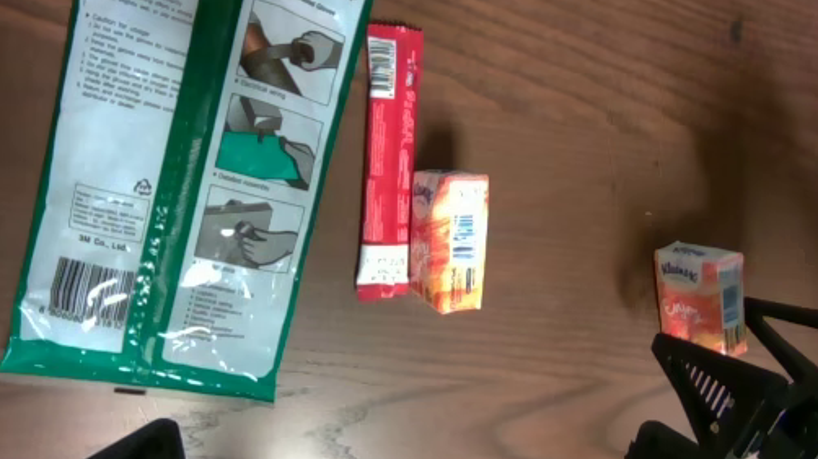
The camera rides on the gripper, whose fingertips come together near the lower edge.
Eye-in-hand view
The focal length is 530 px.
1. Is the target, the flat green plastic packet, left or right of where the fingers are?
I'm going with left.
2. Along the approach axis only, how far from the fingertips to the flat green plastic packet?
18.7 centimeters along the approach axis.
